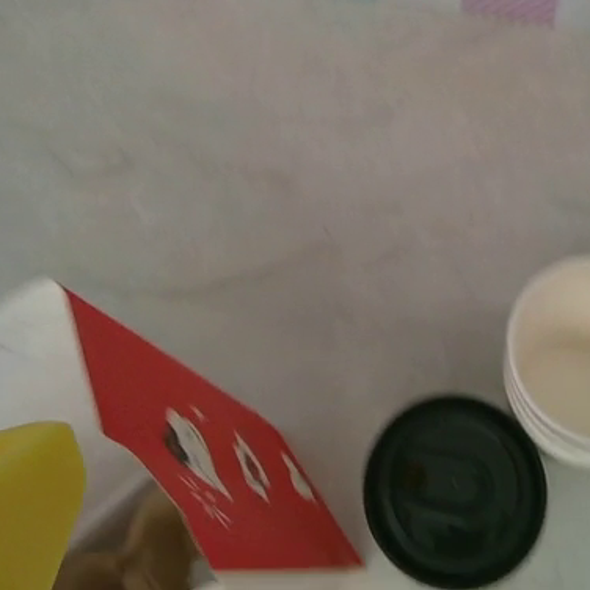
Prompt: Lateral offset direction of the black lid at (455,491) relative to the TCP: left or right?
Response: Right for the black lid at (455,491).

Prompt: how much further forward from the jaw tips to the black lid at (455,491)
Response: About 0.134m.

